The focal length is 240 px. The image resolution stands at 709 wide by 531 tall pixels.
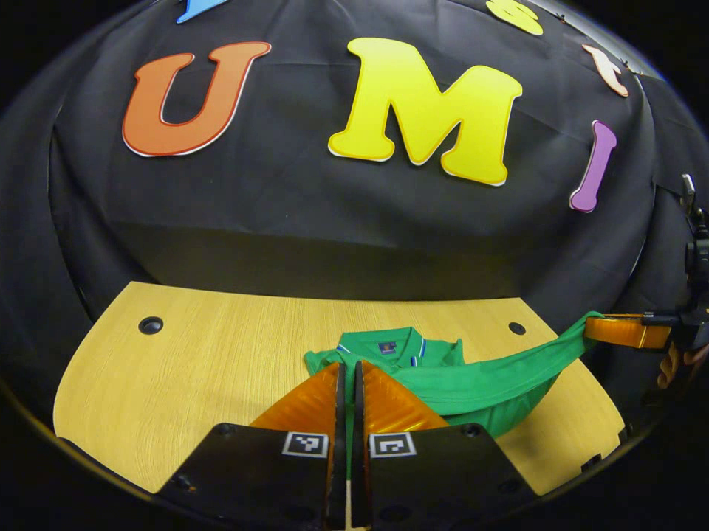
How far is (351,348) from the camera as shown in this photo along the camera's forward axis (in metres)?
0.396

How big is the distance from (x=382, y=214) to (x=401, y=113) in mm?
211

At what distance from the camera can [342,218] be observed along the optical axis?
0.397 m

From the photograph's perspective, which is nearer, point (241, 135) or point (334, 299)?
point (241, 135)

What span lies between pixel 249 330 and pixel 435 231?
1.369 ft

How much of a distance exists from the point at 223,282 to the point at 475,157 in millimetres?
569

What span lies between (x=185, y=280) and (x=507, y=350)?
72.1cm

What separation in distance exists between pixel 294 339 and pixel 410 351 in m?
0.215

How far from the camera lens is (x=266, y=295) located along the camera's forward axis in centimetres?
49.2

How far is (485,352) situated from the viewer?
1.385ft

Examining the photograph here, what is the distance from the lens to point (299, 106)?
29.0 cm

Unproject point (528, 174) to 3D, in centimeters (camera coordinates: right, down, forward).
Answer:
(38.9, -23.4, 38.7)

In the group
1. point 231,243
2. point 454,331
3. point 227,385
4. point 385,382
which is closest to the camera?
point 385,382

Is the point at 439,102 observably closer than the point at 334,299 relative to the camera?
Yes

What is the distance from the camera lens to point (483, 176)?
0.388 metres

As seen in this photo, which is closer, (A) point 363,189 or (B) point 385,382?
(B) point 385,382

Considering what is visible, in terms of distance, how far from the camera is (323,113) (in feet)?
0.989

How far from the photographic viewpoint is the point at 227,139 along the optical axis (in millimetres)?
292

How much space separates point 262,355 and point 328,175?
35.8 centimetres

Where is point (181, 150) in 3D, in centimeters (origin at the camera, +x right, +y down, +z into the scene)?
(-29.5, -22.6, 27.6)

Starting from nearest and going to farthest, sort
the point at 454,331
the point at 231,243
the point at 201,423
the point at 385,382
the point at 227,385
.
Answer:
the point at 385,382, the point at 201,423, the point at 227,385, the point at 231,243, the point at 454,331

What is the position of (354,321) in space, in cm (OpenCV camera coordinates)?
(0.1, 13.1, 47.0)

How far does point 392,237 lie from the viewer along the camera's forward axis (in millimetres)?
433
